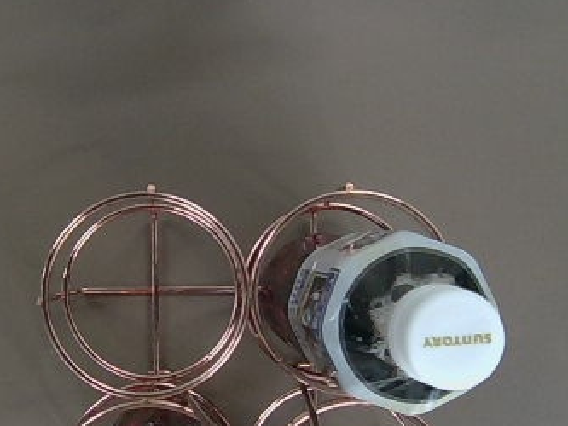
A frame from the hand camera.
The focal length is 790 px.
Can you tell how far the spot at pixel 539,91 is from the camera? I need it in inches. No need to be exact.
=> 19 in
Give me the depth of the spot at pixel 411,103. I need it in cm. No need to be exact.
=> 47 cm
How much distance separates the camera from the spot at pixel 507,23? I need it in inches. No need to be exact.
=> 19 in
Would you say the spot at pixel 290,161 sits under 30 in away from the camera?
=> Yes
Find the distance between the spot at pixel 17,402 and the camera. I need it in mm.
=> 424 mm
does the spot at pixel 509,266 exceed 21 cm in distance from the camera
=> Yes
